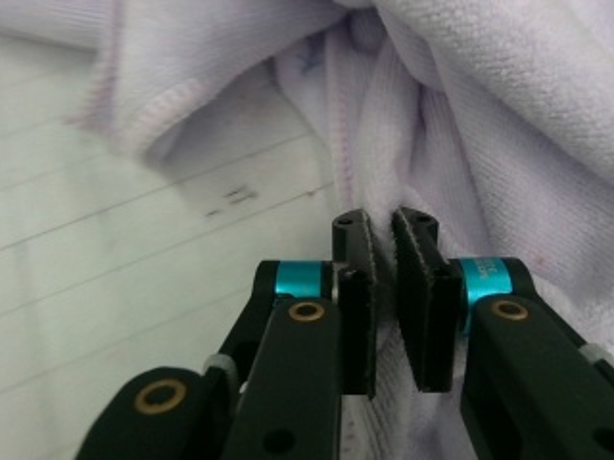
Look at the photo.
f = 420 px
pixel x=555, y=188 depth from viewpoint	8.9 cm
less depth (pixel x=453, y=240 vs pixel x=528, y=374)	pixel x=528, y=374
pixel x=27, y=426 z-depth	10.6 cm
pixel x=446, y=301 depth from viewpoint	7.7 cm
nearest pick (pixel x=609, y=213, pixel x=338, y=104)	pixel x=609, y=213
